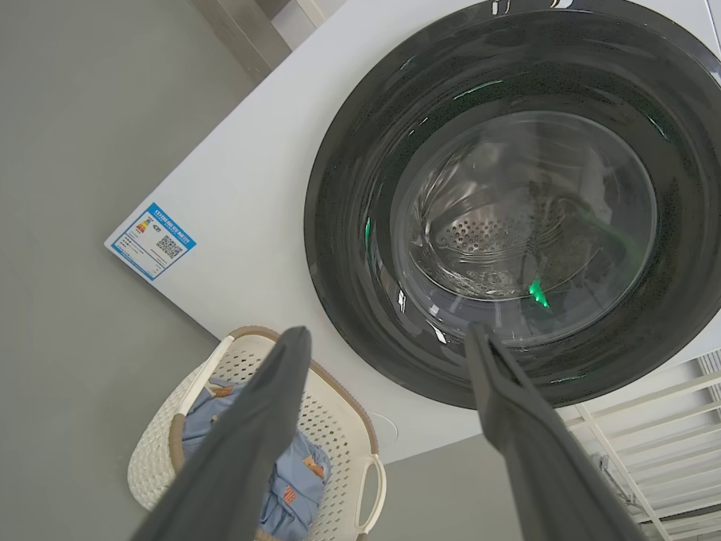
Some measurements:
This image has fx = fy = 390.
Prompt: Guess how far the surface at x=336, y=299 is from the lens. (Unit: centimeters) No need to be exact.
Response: ~49 cm.

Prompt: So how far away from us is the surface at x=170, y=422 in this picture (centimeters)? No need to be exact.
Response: ~41 cm.

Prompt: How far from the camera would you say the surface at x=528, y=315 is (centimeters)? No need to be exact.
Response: ~53 cm.

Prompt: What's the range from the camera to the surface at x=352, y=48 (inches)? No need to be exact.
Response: ~14 in.

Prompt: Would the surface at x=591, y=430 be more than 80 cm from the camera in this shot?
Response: Yes.

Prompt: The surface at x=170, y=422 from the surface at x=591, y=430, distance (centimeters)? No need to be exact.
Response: ~192 cm.

